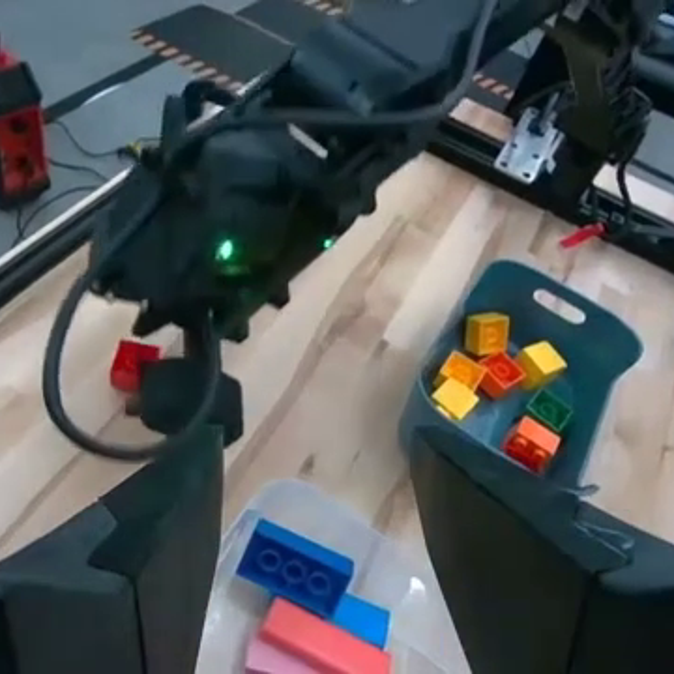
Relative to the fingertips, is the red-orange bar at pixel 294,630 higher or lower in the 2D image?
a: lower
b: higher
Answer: a: lower
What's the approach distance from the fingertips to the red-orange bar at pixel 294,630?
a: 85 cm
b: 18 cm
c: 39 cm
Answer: b: 18 cm
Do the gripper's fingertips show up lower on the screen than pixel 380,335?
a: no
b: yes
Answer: b: yes
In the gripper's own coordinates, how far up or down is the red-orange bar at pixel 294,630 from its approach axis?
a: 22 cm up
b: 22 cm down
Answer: b: 22 cm down
